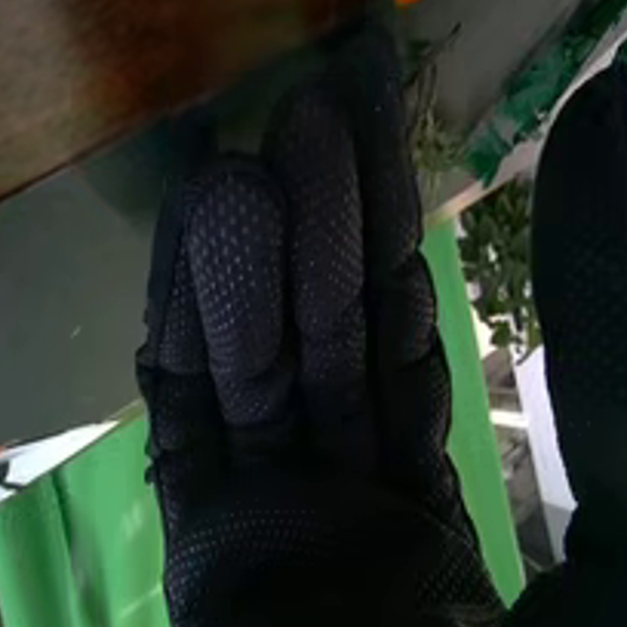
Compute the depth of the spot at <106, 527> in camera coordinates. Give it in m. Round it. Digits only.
1.29
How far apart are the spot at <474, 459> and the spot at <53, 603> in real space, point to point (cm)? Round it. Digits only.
168
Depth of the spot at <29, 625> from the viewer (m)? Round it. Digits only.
1.26
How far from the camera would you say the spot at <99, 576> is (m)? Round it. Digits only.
1.28
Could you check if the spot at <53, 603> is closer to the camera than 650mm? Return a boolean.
false
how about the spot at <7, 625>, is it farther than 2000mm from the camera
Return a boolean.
false
